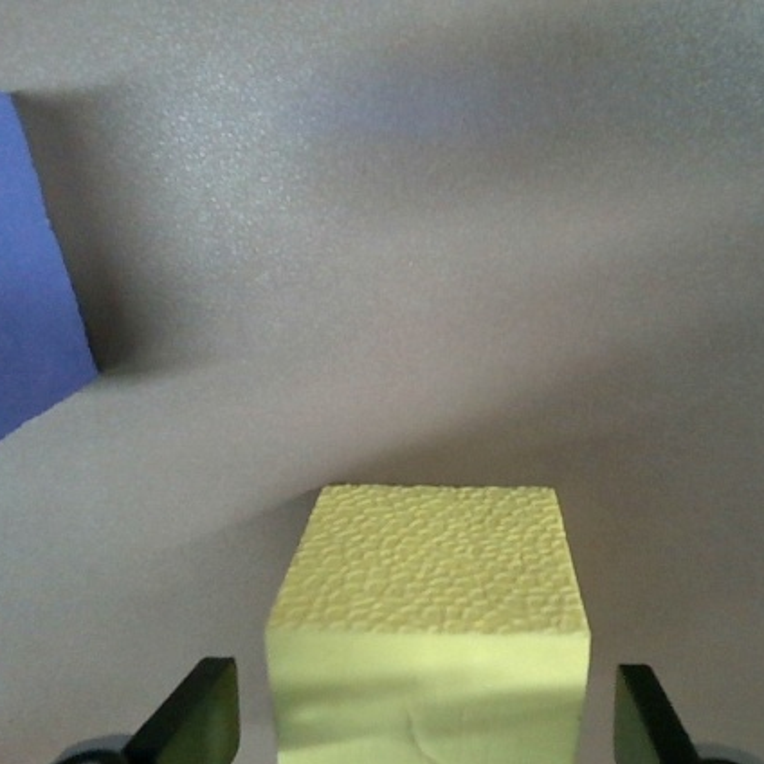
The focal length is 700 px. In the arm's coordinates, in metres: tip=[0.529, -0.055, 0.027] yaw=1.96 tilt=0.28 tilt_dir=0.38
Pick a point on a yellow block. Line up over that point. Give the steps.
Yellow block: pixel (427, 696)
Where the gripper would land: (426, 704)
Offset right in the image ~ 0.003 m
Offset up in the image ~ 0.025 m
Image right, in the arm's axes = (cos(yaw), sin(yaw)) = (cos(1.96), sin(1.96)) = (-0.379, 0.925)
Image up, in the arm's axes = (-sin(yaw), cos(yaw)) = (-0.925, -0.379)
Move = offset right * image right + offset up * image up = 0.003 * (-0.379, 0.925) + 0.025 * (-0.925, -0.379) = (-0.024, -0.007) m
Target = tip + move = (0.529, -0.055) + (-0.024, -0.007) = (0.505, -0.062) m
Length of the move = sqrt((-0.024)**2 + (-0.007)**2) = 0.025 m
Lined up already (within 0.02 m)? 0.025 >= 0.02, so no
